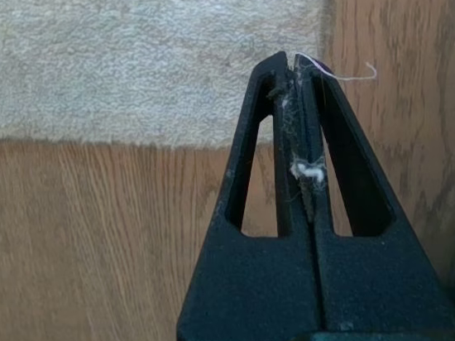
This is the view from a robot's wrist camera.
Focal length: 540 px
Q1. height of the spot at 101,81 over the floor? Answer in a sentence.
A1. The spot at 101,81 is 2.0cm above the floor.

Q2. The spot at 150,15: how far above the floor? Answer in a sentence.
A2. Relative to the floor, the height of the spot at 150,15 is 1.8cm.

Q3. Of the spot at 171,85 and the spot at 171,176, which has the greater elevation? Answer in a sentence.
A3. The one that's higher is the spot at 171,85.

